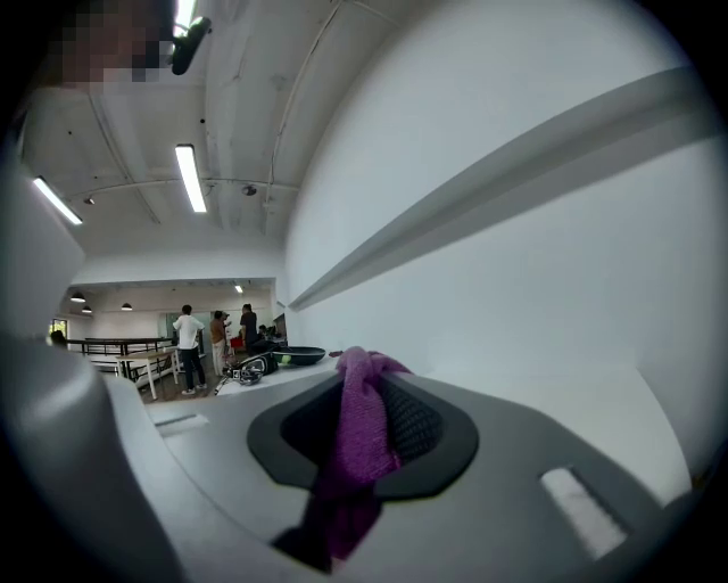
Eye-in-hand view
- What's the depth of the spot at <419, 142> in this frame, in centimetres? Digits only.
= 57.5
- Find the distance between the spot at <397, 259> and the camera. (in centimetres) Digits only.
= 94.2
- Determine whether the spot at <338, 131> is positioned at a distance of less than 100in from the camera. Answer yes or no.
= Yes
